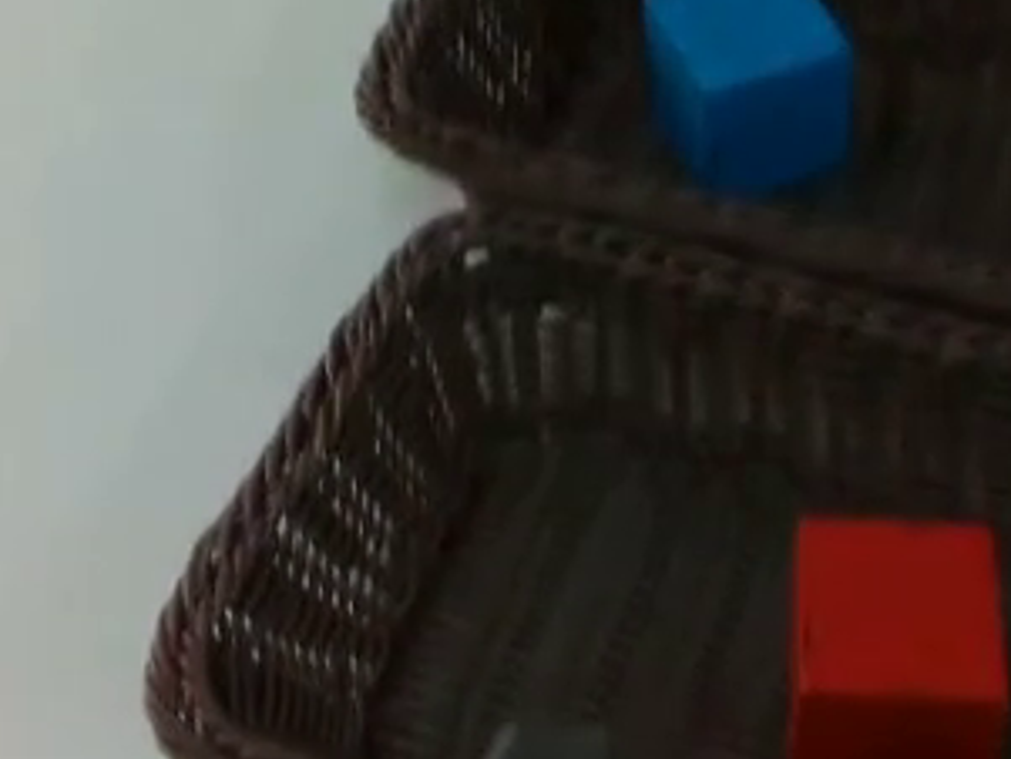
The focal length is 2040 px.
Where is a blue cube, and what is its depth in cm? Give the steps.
Location: (747, 55)
Endpoints: (657, 106), (847, 49)
Apparent span = sqrt((847 - 657)**2 + (106 - 49)**2) = 198 px
True span ~ 6.2 cm
Depth = focal length * true span / apparent span = 2040 * 6.2 / 198 = 63.9 cm
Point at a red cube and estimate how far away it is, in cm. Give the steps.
Location: (898, 656)
Endpoints: (793, 660), (1004, 668)
Apparent span = sqrt((1004 - 793)**2 + (668 - 660)**2) = 211 px
True span ~ 4.9 cm
Depth = focal length * true span / apparent span = 2040 * 4.9 / 211 = 47.4 cm
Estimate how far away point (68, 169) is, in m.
0.69
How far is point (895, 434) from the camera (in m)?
0.56
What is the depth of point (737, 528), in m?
0.56
